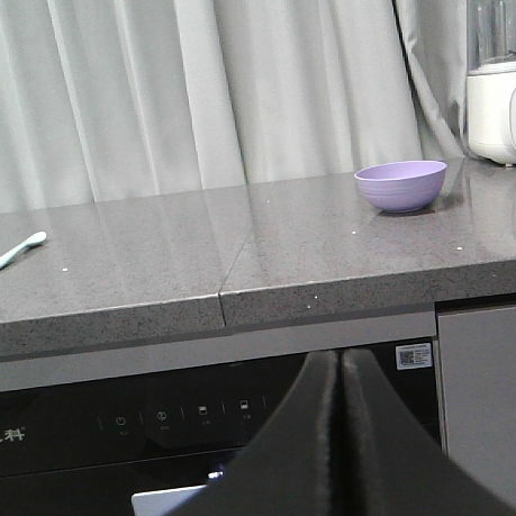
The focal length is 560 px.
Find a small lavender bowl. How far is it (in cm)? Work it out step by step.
Position in the image: (403, 186)
Edge pixels: (358, 186), (441, 186)
Size in the image = 441 - 358 = 83 px
Actual size ~ 11.7 cm
Distance = focal length * actual size / size in the image = 560 * 11.7 / 83 = 78.9 cm
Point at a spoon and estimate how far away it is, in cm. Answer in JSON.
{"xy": [38, 238], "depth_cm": 89.3}
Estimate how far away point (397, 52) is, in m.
1.134
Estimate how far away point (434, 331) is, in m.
0.632
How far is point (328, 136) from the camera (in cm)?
119.6
